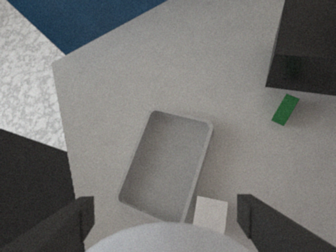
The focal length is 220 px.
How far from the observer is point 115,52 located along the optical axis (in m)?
0.530

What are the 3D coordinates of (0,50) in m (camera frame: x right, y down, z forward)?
(-1.589, -0.718, 2.071)

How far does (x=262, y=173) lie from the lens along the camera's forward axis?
0.353 metres

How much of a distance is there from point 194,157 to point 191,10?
0.348m

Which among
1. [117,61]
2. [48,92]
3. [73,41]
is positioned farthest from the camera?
[48,92]

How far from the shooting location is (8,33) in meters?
2.127

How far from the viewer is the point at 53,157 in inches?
36.34

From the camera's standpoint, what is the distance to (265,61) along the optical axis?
418 millimetres

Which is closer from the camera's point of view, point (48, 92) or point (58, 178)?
point (58, 178)

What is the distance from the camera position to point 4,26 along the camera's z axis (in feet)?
7.180

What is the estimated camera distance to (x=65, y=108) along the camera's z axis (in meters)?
0.509

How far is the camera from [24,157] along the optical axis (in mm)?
776

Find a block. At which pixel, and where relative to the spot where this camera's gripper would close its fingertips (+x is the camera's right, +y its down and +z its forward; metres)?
[285,110], offset (0.191, -0.076, 0.223)

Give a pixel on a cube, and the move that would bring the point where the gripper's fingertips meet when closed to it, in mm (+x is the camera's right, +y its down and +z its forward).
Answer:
[211,214], offset (63, 76, 180)

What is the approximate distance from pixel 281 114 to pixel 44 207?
0.793 meters

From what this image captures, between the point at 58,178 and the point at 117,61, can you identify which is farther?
the point at 58,178

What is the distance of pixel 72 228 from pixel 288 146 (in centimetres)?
35.1

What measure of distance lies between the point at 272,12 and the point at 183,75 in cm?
22.6

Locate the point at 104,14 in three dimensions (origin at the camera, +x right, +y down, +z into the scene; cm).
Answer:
(-19.1, -33.2, 65.2)
